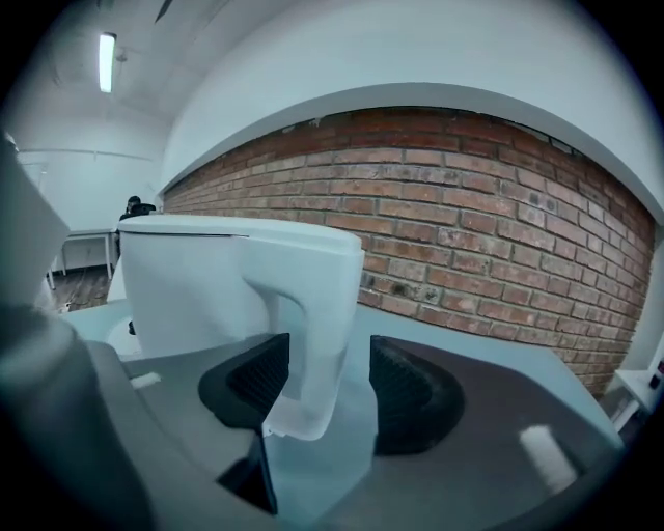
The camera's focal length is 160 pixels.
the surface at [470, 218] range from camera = 34.5 cm
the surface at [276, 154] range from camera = 62.9 cm
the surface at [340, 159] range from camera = 50.0 cm
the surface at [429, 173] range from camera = 38.2 cm
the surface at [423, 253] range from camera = 41.7 cm
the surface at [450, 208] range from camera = 36.8 cm
